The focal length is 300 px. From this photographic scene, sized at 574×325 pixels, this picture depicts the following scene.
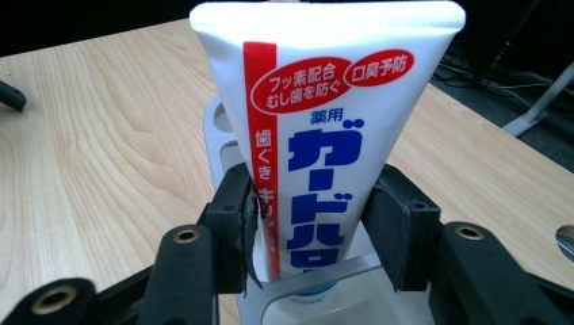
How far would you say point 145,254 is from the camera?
0.730ft

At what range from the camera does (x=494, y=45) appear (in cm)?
149.5

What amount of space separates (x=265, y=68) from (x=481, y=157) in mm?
336

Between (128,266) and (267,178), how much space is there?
19.2 centimetres

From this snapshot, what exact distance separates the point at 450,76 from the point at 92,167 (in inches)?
73.04

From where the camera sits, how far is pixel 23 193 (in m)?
0.249

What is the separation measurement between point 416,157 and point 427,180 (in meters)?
0.030

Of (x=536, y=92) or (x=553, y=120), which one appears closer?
(x=553, y=120)

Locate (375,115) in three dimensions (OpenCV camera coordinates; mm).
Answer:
(20, -10, 66)

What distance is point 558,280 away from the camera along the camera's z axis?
9.12 inches

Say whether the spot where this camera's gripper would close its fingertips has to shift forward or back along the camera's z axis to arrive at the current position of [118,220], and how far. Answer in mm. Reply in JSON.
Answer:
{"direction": "forward", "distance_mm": 126}

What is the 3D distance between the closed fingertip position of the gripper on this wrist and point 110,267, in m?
0.186

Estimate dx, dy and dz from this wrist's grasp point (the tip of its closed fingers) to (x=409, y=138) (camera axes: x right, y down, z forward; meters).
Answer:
(0.128, -0.033, 0.213)

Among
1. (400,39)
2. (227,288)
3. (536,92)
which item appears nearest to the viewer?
(400,39)

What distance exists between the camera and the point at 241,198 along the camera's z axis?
7.7cm

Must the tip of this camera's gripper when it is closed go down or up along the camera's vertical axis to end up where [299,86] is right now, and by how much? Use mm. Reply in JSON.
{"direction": "up", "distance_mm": 22}

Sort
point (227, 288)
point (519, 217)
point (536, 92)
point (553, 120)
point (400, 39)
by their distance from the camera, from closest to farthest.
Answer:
1. point (400, 39)
2. point (227, 288)
3. point (519, 217)
4. point (553, 120)
5. point (536, 92)

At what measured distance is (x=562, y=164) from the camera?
127.3 cm

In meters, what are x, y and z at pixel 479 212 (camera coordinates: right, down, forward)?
(0.178, 0.046, 0.269)

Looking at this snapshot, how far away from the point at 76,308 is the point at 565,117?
206.1 cm

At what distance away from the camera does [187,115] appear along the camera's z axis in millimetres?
325

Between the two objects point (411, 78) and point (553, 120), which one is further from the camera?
point (553, 120)

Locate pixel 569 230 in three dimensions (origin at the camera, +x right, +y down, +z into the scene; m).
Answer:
(0.259, 0.063, 0.268)

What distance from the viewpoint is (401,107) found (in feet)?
0.214

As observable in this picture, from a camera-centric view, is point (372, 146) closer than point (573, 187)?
Yes

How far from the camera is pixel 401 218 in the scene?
74 mm

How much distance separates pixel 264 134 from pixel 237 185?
0.076ft
